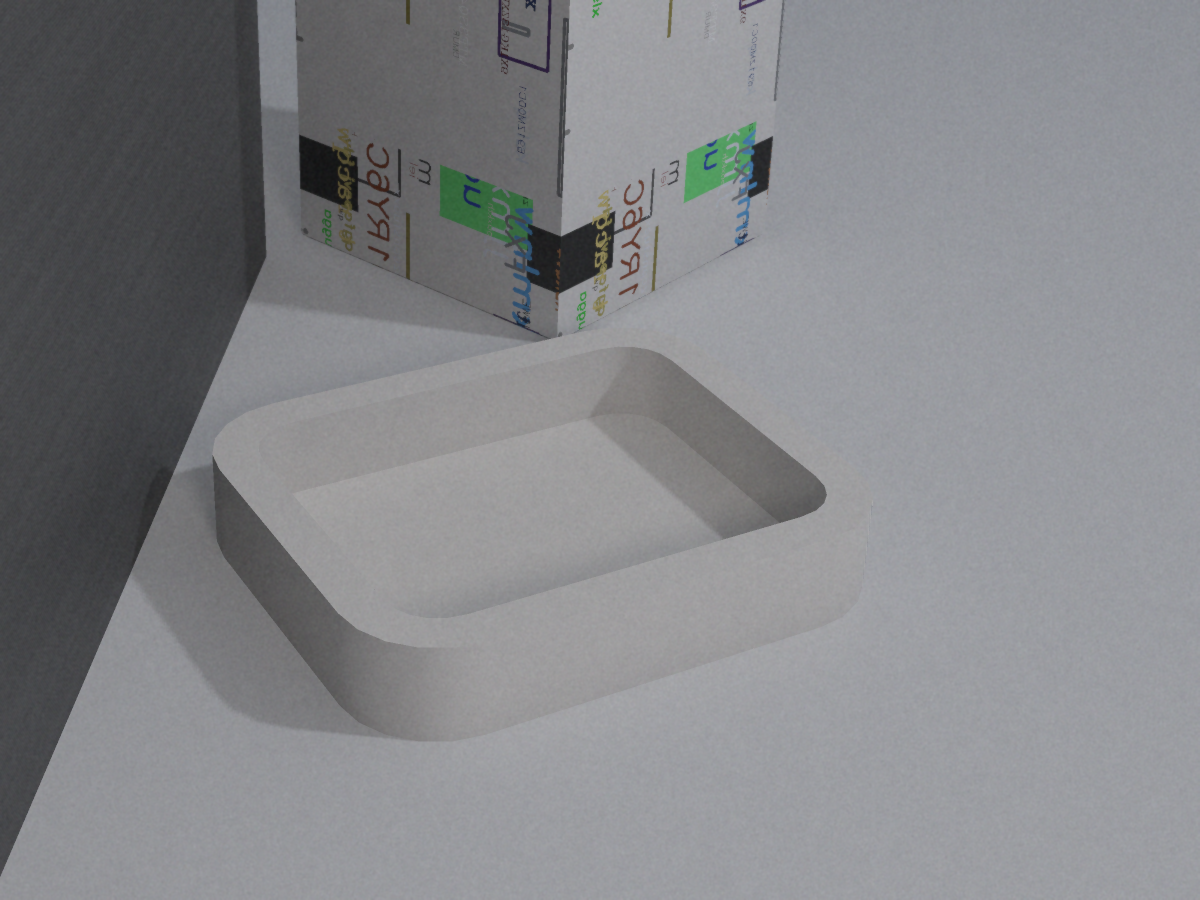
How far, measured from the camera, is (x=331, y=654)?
0.325 m

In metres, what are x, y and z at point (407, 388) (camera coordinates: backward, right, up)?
(-0.376, -0.033, 0.010)

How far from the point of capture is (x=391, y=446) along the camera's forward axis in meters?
0.377

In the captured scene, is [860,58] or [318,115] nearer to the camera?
[318,115]

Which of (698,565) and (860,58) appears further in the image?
(860,58)

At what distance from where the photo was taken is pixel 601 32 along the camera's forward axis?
403 millimetres

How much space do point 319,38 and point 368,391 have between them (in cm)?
9.7

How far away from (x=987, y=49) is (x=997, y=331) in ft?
0.537

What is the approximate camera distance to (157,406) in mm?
365

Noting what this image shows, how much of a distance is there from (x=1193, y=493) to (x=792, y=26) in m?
0.239

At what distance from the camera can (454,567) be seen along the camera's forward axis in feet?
1.161

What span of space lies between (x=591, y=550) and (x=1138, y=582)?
9.0 cm

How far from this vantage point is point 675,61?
425 millimetres

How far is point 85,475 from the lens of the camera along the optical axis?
322 mm

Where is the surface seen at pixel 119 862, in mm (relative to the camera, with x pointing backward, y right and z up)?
(-295, -64, -55)

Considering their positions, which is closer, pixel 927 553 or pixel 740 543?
pixel 740 543

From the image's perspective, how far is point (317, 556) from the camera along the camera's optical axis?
0.330m
